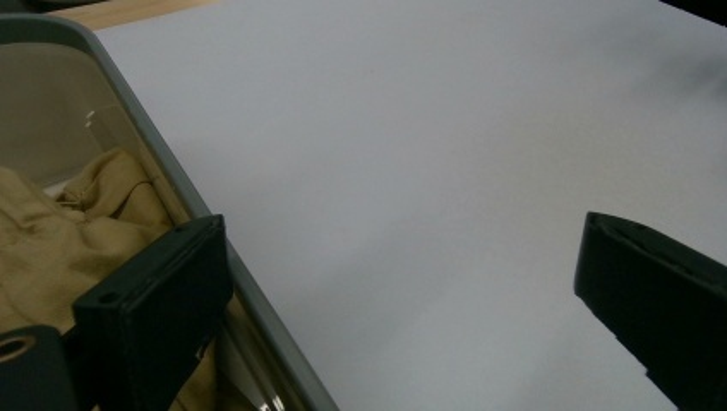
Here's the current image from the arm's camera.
How far is pixel [583, 315] from where the picture was taken?
Answer:
7.7 in
From this vantage point, how far off is pixel [426, 228]?
Answer:
8.8 in
Range to pixel [400, 209]?
Answer:
9.0 in
